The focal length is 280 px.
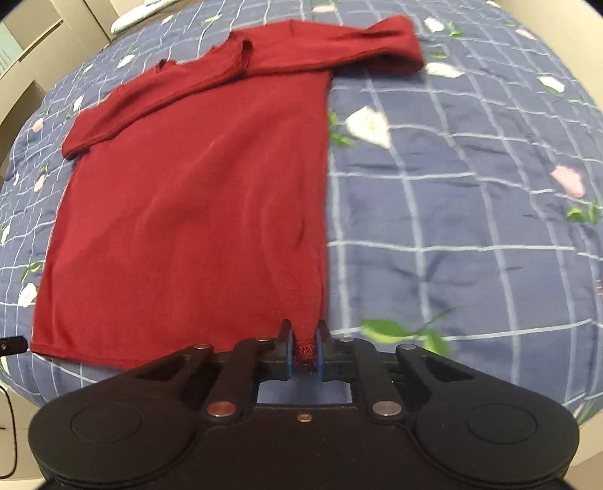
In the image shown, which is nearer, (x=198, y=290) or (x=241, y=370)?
(x=241, y=370)

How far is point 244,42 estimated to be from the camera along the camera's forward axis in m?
0.314

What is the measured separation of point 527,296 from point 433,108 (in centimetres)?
21.6

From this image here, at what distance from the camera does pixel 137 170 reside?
284 millimetres

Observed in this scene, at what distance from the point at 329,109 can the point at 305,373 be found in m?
0.258

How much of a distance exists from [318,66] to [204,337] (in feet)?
1.057

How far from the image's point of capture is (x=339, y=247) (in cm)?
21.7

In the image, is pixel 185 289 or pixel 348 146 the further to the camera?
pixel 348 146

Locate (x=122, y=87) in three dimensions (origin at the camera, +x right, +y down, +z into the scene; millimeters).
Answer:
(-362, -341, 391)

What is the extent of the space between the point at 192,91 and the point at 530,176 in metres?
0.432

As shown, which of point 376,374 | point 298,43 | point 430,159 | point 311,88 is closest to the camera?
point 376,374

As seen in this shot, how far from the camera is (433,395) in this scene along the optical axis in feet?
0.192

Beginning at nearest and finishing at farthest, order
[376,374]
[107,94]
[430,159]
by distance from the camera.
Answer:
[376,374] → [430,159] → [107,94]

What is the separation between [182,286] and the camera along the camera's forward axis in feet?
0.708

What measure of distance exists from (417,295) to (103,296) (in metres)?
0.285

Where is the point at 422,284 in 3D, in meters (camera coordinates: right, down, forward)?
(0.085, 0.018, 0.194)

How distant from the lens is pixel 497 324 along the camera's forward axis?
0.170m

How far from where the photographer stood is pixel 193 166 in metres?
0.253

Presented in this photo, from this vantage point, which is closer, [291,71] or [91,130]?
[291,71]

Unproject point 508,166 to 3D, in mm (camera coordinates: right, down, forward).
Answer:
(202, -93, 217)

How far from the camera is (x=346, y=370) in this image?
0.095 m

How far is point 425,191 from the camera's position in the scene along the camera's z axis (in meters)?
0.221

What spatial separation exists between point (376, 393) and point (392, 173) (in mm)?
211
